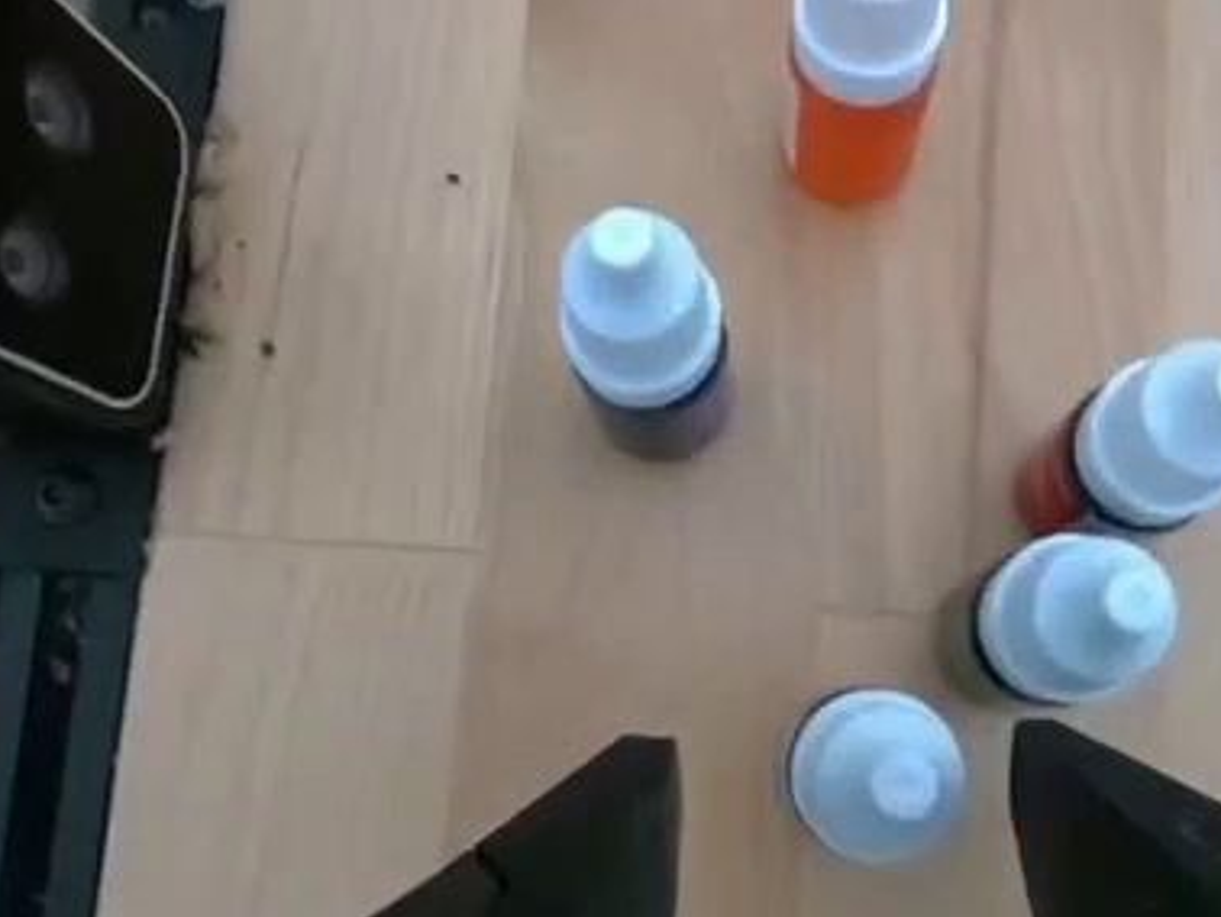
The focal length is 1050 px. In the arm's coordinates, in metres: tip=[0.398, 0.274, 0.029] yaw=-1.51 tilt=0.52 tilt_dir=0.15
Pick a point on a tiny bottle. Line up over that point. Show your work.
Tiny bottle: at (1054, 628)
Where the gripper would land: (848, 758)
Offset right in the image: about 0.020 m
Offset up in the image: about 0.013 m
Image right, in the arm's axes = (cos(yaw), sin(yaw)) = (cos(-1.51), sin(-1.51)) = (0.061, -0.998)
Image up, in the arm's axes = (-sin(yaw), cos(yaw)) = (0.998, 0.061)
Move = offset right * image right + offset up * image up = 0.020 * (0.061, -0.998) + 0.013 * (0.998, 0.061) = (0.014, -0.019) m
Target = tip + move = (0.398, 0.274) + (0.014, -0.019) = (0.412, 0.255) m
Distance to move = sqrt(0.014^2 + (-0.019)^2) = 0.024 m
Already lined up (within 0.02 m)? 0.024 >= 0.02, so no
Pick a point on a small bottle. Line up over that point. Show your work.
Small bottle: at (637, 305)
Where the gripper would land: (848, 758)
Offset right in the image: about -0.020 m
Offset up in the image: about 0.044 m
Image right, in the arm's axes = (cos(yaw), sin(yaw)) = (cos(-1.51), sin(-1.51)) = (0.061, -0.998)
Image up, in the arm's axes = (-sin(yaw), cos(yaw)) = (0.998, 0.061)
Move = offset right * image right + offset up * image up = -0.020 * (0.061, -0.998) + 0.044 * (0.998, 0.061) = (0.043, 0.023) m
Target = tip + move = (0.398, 0.274) + (0.043, 0.023) = (0.441, 0.297) m
Distance to move = sqrt(0.043^2 + 0.023^2) = 0.049 m
Already lined up (within 0.02 m)? 0.049 >= 0.02, so no
